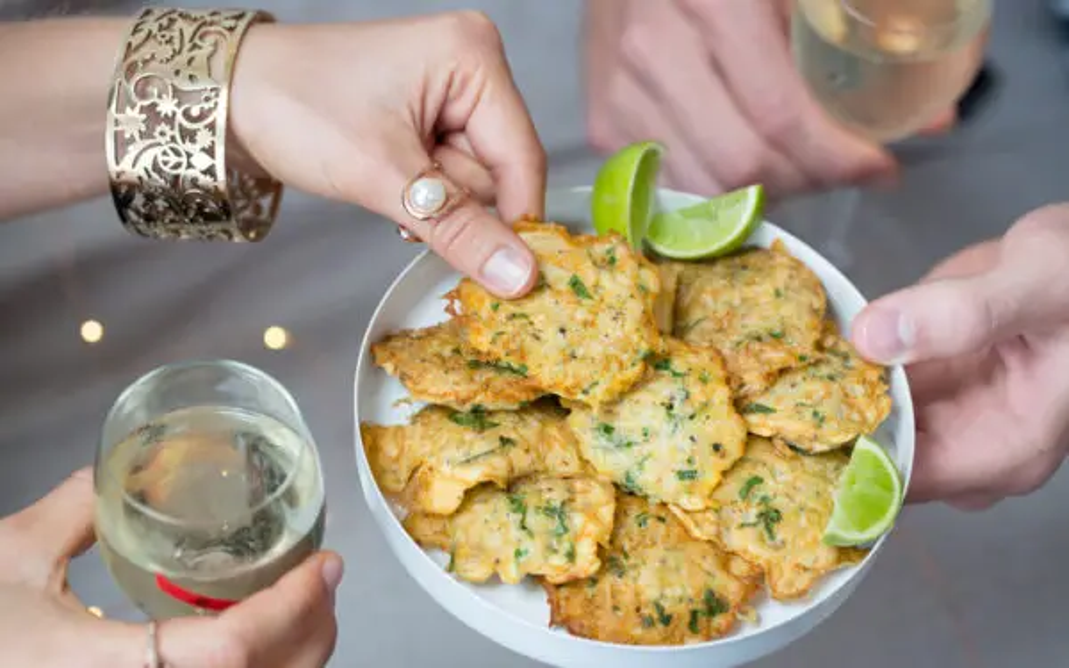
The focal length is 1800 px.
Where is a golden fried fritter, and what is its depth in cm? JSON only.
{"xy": [467, 453], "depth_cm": 59.5}
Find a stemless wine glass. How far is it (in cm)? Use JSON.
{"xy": [205, 487], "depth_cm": 54.6}
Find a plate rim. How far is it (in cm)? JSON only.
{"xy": [562, 635], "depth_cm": 56.4}
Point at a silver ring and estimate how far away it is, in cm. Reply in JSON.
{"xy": [430, 198], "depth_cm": 61.2}
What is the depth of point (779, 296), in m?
0.64
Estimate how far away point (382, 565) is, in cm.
65.9
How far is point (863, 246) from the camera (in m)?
0.76
